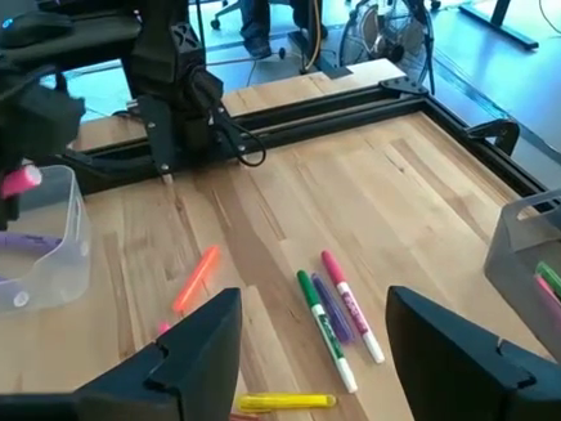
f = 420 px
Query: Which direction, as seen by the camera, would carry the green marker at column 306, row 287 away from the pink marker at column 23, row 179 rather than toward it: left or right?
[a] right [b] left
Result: [a] right
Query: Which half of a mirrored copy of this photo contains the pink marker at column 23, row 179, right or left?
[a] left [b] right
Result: [b] right
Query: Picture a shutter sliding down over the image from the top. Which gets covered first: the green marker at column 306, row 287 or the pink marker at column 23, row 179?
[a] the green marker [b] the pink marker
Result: [b] the pink marker
